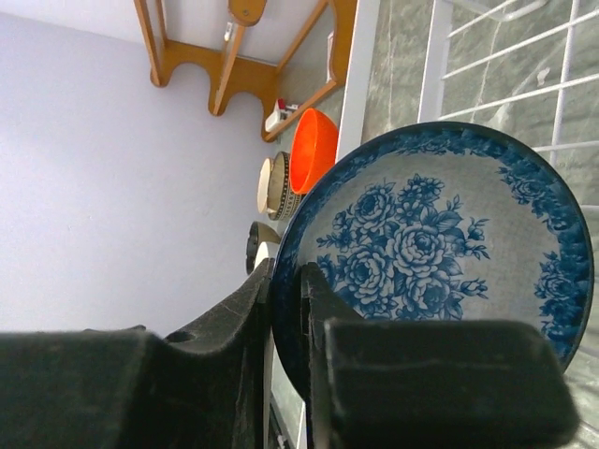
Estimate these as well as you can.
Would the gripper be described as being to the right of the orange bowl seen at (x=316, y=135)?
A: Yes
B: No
B
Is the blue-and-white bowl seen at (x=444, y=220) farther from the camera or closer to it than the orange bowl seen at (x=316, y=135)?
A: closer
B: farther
A
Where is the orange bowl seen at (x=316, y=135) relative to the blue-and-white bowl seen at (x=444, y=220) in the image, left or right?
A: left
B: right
A
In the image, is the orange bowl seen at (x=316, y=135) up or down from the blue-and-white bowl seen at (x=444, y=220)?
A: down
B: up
B
